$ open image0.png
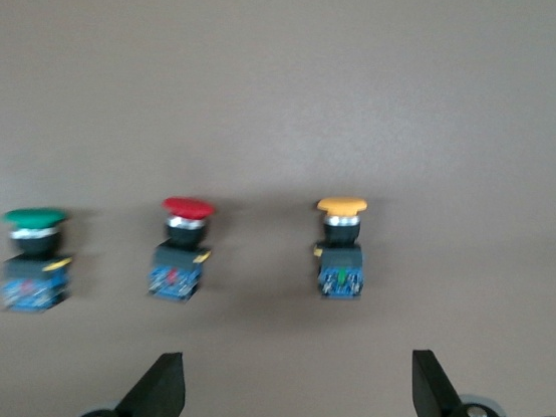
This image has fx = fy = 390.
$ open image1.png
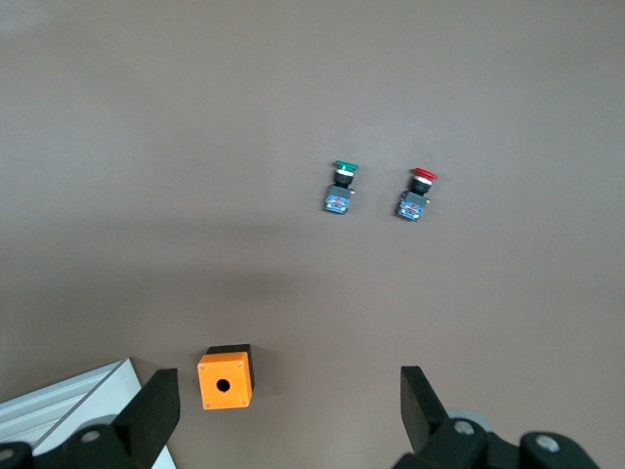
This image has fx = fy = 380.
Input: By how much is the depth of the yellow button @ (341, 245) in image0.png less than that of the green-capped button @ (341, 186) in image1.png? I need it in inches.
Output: 10.3 inches
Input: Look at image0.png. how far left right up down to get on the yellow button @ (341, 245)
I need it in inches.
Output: 1.1 inches to the right / 0.7 inches up
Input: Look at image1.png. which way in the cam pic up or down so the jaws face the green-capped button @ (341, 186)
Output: Up
